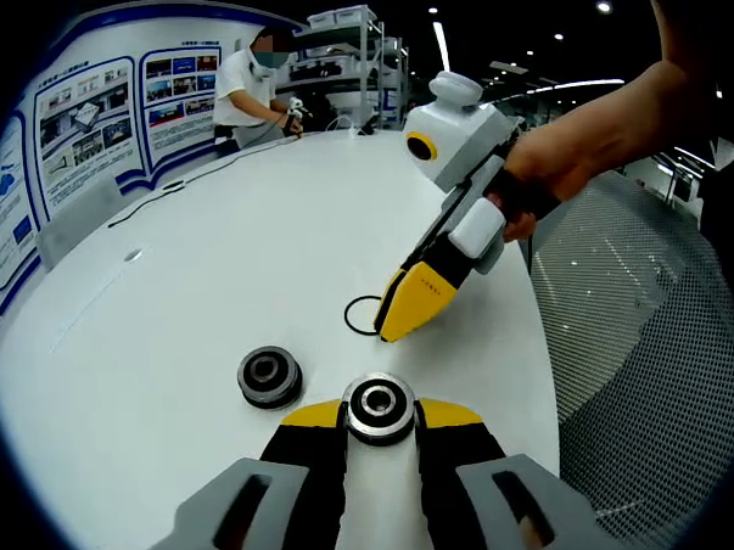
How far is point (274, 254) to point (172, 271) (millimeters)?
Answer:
It comes to 153 millimeters.
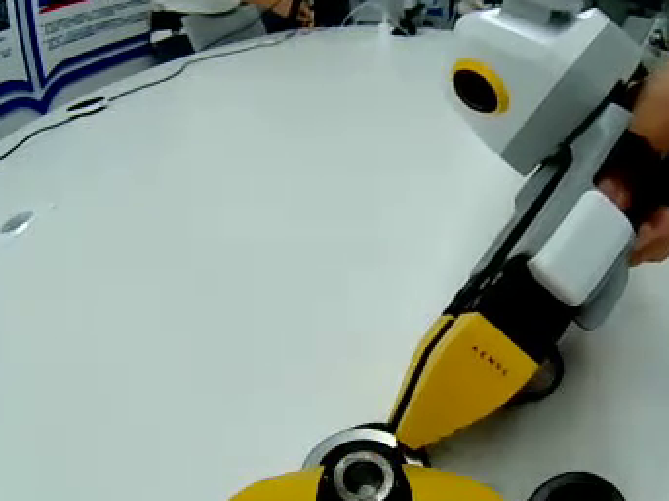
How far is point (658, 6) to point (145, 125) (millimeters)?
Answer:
It comes to 6676 millimeters.
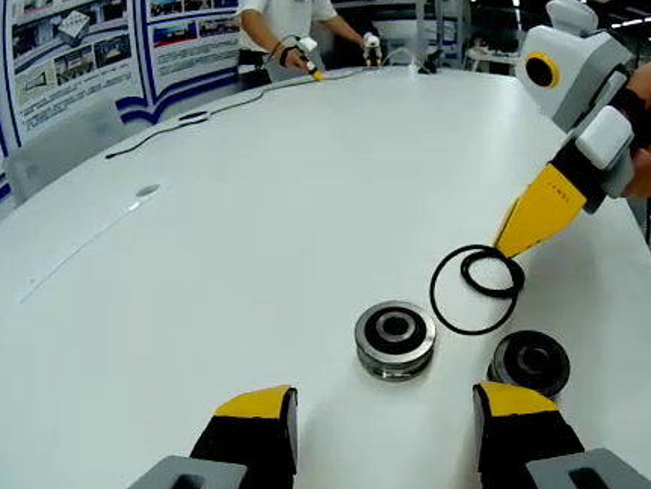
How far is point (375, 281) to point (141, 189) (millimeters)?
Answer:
It comes to 396 millimeters.
